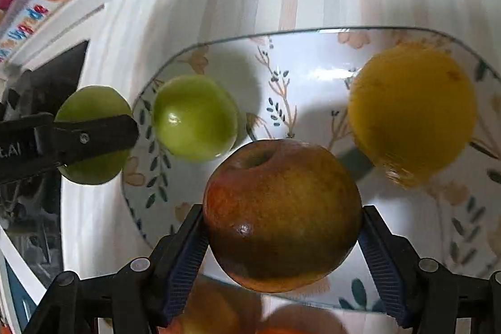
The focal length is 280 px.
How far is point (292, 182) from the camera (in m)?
0.089
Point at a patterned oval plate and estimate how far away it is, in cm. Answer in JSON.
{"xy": [288, 83], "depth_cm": 18.0}
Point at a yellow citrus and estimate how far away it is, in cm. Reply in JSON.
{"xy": [413, 103], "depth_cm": 9.9}
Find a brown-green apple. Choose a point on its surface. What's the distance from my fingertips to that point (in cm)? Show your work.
Where the fingertips would meet: pixel (285, 214), depth ≈ 12.9 cm
Brown-green apple: pixel (281, 204), depth ≈ 8.6 cm
Ahead = object depth − fingertip depth = 8.6 − 12.9 = -4.3 cm
Right of the fingertips ≈ -0.2 cm
Down from the fingertips ≈ -1.5 cm
Straight-line distance = √(ahead² + right² + down²) = √((-4.3)² + (-0.2)² + (-1.5)²) = 4.6 cm
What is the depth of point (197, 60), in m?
0.196
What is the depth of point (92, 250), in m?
0.243
